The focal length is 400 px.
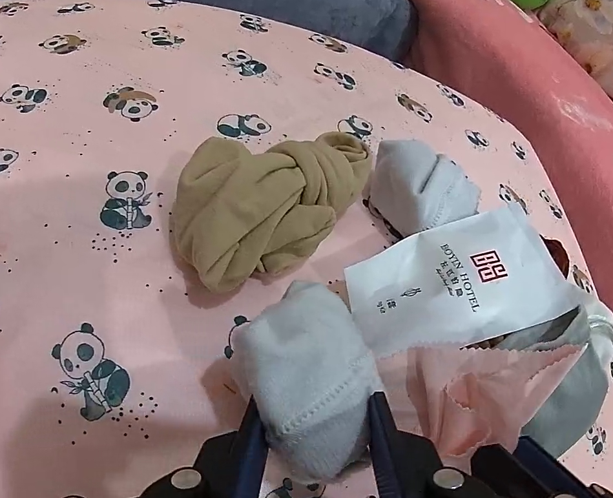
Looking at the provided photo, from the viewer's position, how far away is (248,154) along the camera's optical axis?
0.524ft

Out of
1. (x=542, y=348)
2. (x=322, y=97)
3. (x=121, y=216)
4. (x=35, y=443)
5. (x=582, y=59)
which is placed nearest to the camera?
(x=35, y=443)

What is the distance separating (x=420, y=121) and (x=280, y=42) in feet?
0.433

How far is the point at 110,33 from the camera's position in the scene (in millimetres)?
243

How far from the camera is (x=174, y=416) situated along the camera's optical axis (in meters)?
0.133

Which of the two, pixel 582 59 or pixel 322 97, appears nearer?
pixel 322 97

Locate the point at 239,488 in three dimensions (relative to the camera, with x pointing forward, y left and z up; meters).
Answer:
(0.075, 0.015, -0.052)

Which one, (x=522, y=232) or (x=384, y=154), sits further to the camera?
(x=384, y=154)

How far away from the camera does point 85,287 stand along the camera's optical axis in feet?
0.476

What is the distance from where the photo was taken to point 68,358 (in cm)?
12.8

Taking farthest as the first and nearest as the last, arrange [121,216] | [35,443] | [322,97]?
[322,97] > [121,216] > [35,443]

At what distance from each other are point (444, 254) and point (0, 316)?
0.653ft

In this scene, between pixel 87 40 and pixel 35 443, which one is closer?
pixel 35 443

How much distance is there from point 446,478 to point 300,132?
211mm

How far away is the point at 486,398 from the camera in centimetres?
13.1

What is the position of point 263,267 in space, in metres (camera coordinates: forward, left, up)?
(0.170, 0.018, -0.008)

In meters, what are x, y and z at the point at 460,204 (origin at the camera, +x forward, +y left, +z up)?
(0.202, -0.082, 0.026)

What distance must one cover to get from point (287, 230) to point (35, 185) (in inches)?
5.00

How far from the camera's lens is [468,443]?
13.0 cm

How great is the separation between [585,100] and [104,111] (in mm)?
727

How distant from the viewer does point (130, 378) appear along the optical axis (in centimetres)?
13.4

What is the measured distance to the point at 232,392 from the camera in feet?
0.478

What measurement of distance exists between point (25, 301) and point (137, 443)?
74mm
